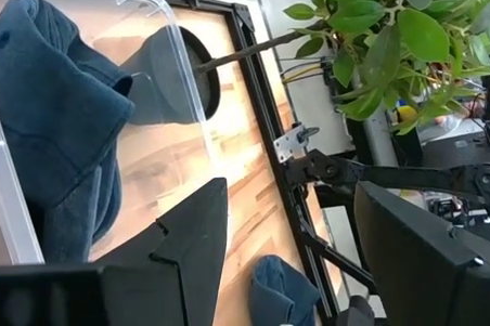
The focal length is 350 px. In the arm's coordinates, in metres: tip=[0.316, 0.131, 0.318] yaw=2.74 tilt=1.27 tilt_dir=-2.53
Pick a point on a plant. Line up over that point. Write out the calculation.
Plant: pixel (411, 26)
Where the gripper would land: left of the picture
Gap right in the picture ~ 0.095 m
Gap up in the picture ~ 0.151 m
Picture right, in the arm's axes = (cos(yaw), sin(yaw)) = (cos(2.74), sin(2.74)) = (-0.920, 0.391)
Picture up, in the arm's axes = (-sin(yaw), cos(yaw)) = (-0.391, -0.920)
Move = gap right * picture right + gap up * picture up = 0.095 * (-0.920, 0.391) + 0.151 * (-0.391, -0.920) = (-0.146, -0.102) m
Goal = tip + move = (0.316, 0.131) + (-0.146, -0.102) = (0.170, 0.029) m
Distance to move = sqrt((-0.146)**2 + (-0.102)**2) = 0.178 m
Lined up before moving (within 0.02 m)? 0.178 >= 0.02, so no
